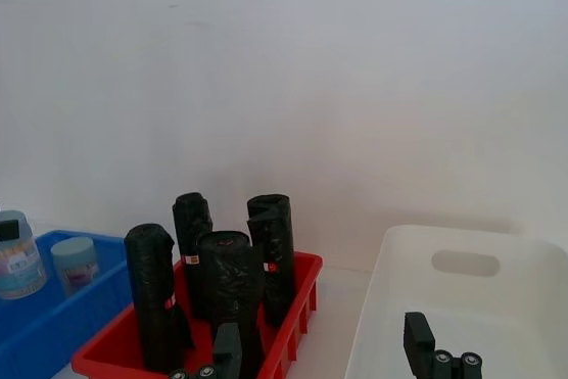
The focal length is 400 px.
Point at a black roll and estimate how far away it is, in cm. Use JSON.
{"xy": [270, 214], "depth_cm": 42.6}
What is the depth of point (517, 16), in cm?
43.8
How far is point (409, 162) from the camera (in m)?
0.534
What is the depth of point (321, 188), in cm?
58.4
